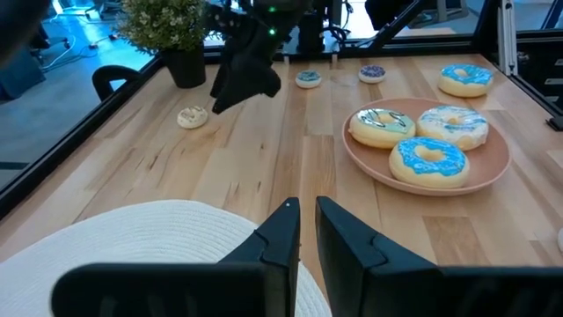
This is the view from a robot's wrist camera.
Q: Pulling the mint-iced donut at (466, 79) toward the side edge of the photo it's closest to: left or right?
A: Right.
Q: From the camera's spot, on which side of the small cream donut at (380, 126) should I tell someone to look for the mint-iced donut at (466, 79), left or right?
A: Right.
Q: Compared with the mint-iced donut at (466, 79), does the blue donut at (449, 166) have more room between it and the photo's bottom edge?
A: No.
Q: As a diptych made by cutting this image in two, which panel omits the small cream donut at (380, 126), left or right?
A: Left.
